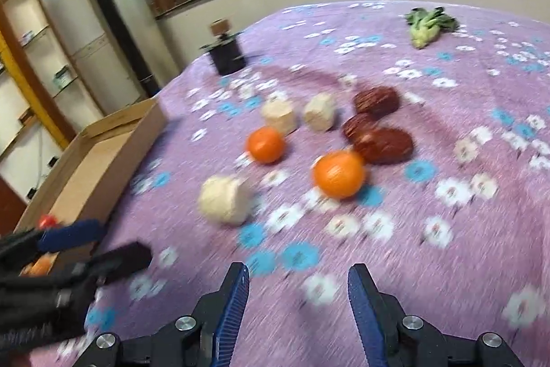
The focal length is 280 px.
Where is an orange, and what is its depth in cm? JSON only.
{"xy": [338, 171], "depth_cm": 17.9}
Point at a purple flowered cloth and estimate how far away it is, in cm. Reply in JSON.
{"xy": [514, 226], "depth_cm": 13.8}
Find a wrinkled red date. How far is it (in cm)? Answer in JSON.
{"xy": [378, 101], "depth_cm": 22.6}
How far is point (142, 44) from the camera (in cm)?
148.9
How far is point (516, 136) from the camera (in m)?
0.182
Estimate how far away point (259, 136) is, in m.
0.230
